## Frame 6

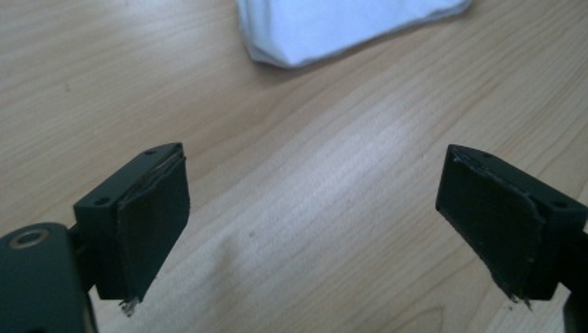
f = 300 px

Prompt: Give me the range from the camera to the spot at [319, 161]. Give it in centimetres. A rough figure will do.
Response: 16 cm

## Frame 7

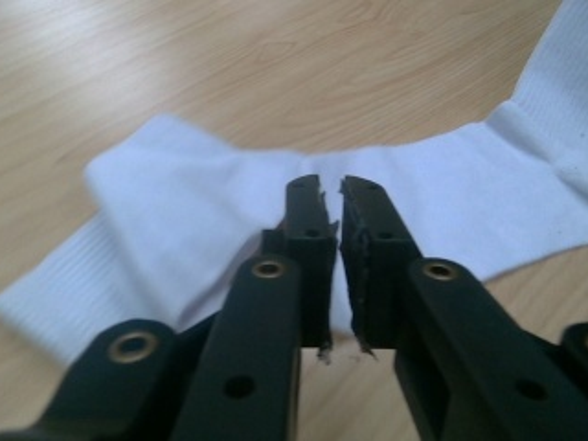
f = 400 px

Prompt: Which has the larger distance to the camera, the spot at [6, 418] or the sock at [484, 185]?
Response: the sock at [484, 185]

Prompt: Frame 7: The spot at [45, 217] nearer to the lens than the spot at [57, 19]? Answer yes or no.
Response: yes

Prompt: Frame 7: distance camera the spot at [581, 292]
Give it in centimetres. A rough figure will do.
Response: 17 cm

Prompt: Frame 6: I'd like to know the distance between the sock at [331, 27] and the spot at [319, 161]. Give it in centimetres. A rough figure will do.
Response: 9 cm

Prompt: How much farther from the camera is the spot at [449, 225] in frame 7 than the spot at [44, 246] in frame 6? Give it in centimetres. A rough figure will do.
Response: 13 cm

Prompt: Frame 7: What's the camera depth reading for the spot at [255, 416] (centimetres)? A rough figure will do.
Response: 5 cm

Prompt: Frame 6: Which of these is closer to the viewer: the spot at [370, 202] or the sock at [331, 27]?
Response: the spot at [370, 202]

